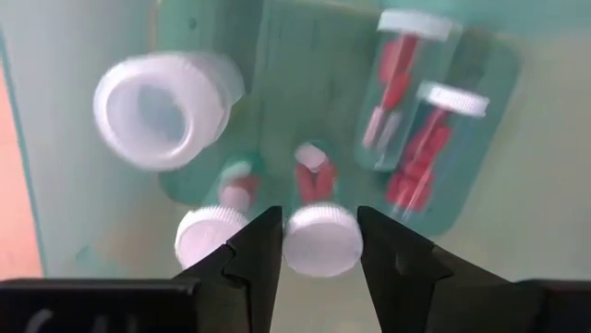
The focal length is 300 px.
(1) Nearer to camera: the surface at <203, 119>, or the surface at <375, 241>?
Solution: the surface at <375, 241>
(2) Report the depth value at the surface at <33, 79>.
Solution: 14.2cm
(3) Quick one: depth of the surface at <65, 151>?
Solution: 15.6cm
